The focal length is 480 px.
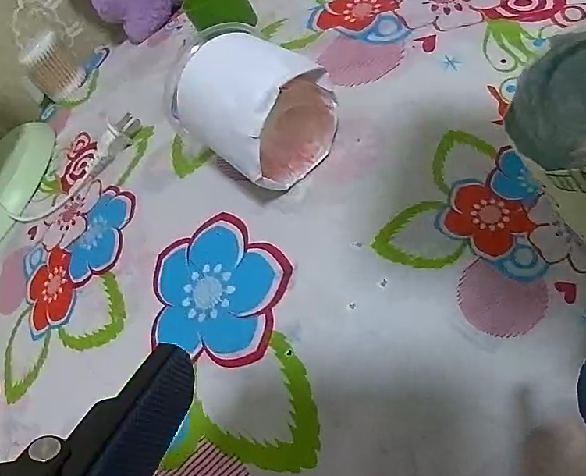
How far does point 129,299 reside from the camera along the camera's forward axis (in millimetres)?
269

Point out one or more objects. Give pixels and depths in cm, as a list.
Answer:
- white-sleeved cup (253,106): 21.3 cm
- floral tablecloth (347,262): 21.5 cm

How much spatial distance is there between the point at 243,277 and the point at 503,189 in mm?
132

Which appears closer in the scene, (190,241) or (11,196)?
(190,241)

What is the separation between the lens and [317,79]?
234mm

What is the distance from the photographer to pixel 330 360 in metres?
0.194

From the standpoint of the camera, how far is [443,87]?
0.245 m

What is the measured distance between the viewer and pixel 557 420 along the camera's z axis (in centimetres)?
14.0

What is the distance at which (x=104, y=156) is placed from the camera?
13.89 inches

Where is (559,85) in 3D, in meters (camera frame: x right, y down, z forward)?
(0.076, -0.044, 0.118)

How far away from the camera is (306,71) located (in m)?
0.220

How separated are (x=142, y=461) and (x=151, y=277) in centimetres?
18.8

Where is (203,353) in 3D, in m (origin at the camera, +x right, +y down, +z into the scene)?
(-0.045, 0.056, 0.226)

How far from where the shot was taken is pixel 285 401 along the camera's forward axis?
0.635 feet

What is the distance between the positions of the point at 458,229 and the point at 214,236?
0.432 feet

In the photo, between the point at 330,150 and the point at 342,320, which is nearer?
the point at 342,320

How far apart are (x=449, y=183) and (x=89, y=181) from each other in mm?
284

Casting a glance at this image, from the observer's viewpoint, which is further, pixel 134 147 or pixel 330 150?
pixel 134 147
